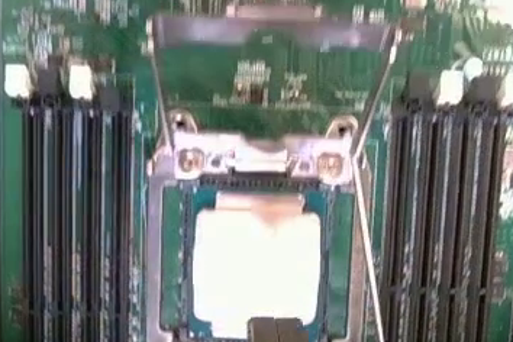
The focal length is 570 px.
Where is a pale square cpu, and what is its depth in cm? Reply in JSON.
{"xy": [258, 263], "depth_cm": 19.0}
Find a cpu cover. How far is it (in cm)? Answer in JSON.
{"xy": [206, 31], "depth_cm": 19.1}
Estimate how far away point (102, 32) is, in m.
0.192
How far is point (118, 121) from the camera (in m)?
0.191
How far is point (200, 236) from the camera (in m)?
0.190
